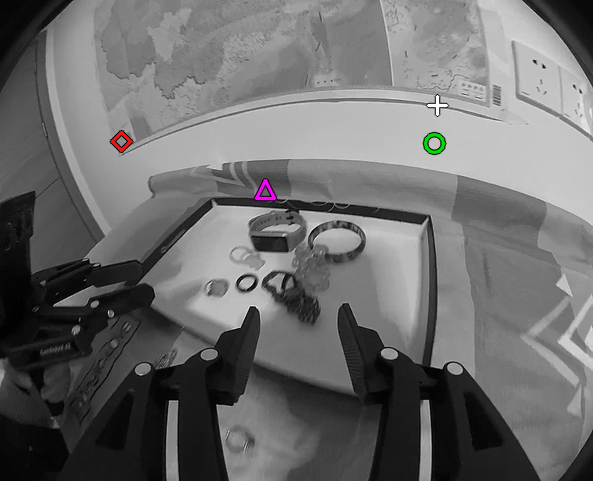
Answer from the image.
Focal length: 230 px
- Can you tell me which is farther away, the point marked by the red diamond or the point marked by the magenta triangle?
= point marked by the red diamond
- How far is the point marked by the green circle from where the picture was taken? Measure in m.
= 0.235
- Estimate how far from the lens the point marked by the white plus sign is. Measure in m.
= 0.199
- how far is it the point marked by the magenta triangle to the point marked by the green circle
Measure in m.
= 0.283
